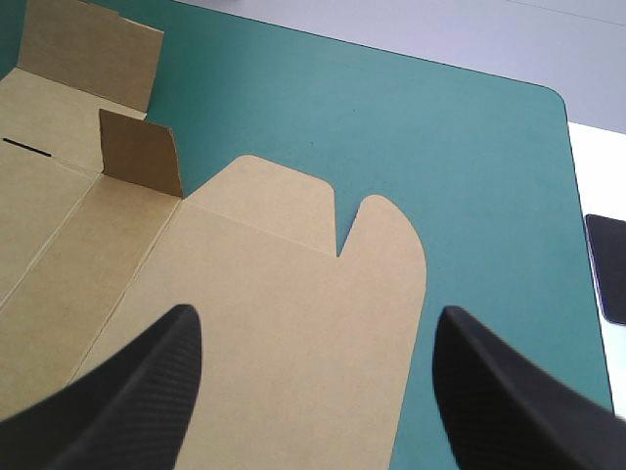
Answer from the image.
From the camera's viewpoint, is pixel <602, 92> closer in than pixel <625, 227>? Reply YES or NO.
NO
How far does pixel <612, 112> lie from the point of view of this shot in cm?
79.0 cm
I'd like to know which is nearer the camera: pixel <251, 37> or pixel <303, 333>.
pixel <303, 333>
